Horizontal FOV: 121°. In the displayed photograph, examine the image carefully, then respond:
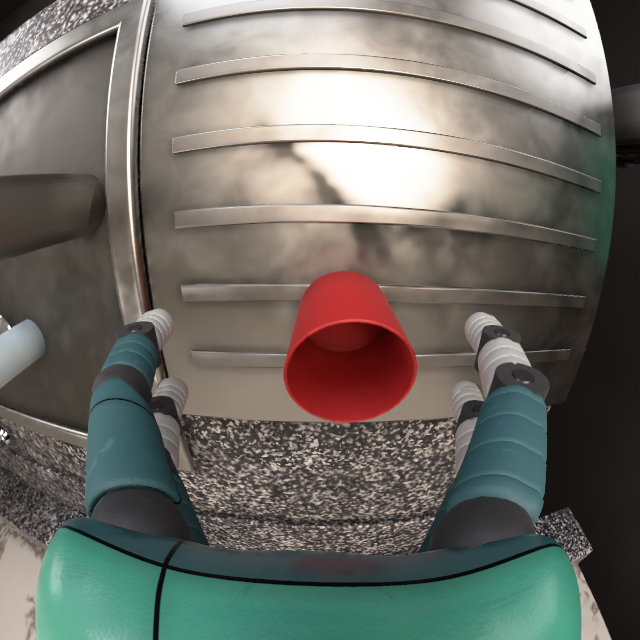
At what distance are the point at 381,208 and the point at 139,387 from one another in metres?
0.218

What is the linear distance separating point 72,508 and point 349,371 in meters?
0.788

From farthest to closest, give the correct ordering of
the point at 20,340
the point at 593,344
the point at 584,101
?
1. the point at 593,344
2. the point at 20,340
3. the point at 584,101

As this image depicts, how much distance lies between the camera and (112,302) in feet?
0.909

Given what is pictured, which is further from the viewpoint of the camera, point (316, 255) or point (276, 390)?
point (276, 390)

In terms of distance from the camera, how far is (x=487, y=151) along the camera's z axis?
210 mm

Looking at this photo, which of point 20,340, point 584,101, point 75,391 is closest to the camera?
point 584,101

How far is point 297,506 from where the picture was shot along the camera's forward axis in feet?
1.355

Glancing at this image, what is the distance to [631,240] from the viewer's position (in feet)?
2.703

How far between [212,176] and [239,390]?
8.34 inches

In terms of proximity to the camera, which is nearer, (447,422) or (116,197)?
(116,197)

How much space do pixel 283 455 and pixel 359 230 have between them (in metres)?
0.290

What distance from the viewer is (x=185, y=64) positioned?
0.608 ft

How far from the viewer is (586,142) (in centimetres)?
19.7

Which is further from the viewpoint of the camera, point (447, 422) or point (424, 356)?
point (447, 422)

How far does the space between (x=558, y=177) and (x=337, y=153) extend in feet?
0.728

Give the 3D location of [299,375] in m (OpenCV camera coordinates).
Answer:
(-0.015, 0.041, 0.221)

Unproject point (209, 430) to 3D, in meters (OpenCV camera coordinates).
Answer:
(-0.141, 0.141, 0.354)

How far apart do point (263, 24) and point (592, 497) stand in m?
2.011

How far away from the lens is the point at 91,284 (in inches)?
10.60

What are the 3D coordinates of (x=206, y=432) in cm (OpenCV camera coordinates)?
(-14.6, 14.5, 35.5)

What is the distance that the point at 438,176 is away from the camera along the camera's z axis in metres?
0.227

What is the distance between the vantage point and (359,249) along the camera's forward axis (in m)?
0.252
